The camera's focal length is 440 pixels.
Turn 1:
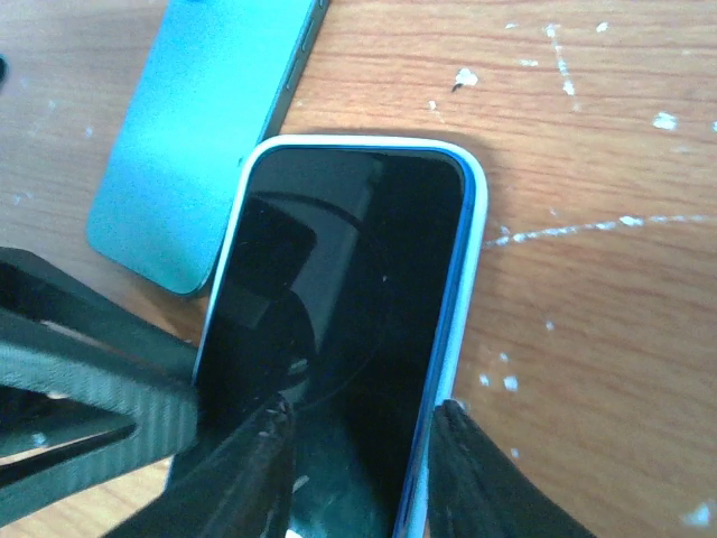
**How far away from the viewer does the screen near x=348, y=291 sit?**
Its depth is about 11.5cm.

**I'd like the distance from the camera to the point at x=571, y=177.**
Maybe 11.1cm.

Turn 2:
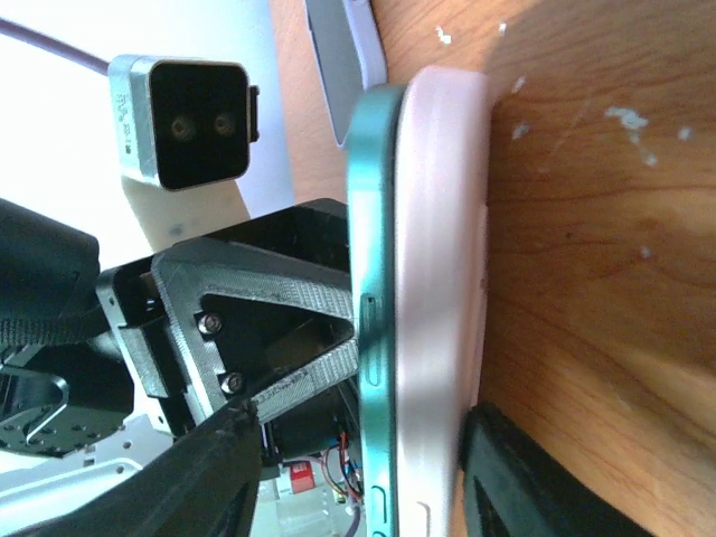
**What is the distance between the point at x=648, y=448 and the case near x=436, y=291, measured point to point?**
Around 6.1cm.

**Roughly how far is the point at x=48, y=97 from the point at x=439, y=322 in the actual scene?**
~67.5cm

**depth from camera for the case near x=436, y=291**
Estimated at 7.2cm.

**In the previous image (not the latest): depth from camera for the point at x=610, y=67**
11.2cm from the camera.

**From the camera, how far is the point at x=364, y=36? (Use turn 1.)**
14.3cm.

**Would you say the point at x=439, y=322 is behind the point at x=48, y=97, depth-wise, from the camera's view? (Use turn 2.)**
No

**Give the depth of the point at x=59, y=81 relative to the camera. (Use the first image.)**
About 21.0cm.

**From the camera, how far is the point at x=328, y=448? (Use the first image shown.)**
Its depth is about 10.9cm.

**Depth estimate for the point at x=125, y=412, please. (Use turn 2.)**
Looks like 24.3cm.

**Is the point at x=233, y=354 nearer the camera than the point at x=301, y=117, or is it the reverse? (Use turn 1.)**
The nearer one is the point at x=233, y=354.

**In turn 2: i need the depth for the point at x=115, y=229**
About 61.3cm.

